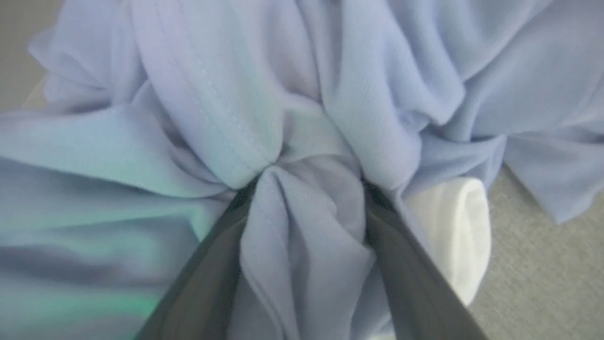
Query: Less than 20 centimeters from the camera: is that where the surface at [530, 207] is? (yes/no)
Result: yes
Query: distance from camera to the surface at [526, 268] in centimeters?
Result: 9.2 centimeters
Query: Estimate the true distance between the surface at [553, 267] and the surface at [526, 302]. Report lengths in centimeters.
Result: 1.9 centimeters
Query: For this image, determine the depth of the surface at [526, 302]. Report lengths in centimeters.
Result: 9.3 centimeters
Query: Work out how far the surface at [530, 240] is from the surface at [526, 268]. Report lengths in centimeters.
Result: 1.2 centimeters
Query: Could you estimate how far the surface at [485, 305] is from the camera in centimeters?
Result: 9.4 centimeters
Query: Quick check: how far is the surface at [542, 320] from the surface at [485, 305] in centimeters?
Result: 3.0 centimeters
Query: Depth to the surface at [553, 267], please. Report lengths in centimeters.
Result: 9.2 centimeters
